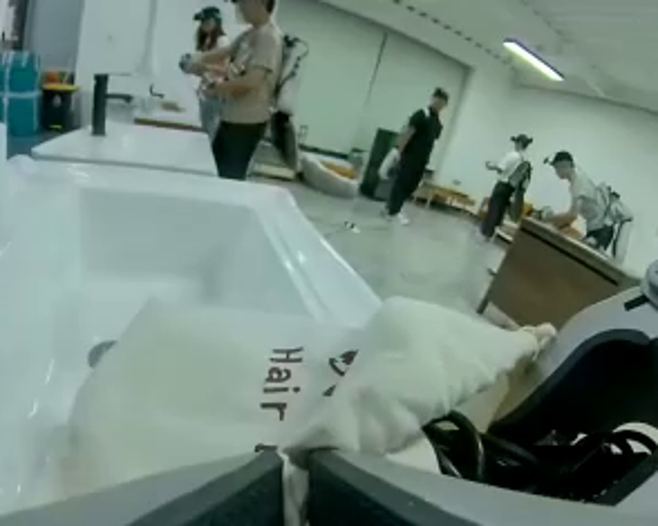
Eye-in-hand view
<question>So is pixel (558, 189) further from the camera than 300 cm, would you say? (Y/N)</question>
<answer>Y</answer>
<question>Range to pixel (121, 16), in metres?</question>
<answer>3.08 m</answer>
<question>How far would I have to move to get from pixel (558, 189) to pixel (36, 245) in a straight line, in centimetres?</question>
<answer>587 cm</answer>
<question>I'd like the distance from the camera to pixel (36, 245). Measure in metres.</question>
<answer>0.31 m</answer>
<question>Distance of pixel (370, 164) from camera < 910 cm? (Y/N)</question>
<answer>Y</answer>
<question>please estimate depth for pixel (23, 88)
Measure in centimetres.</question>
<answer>243 cm</answer>
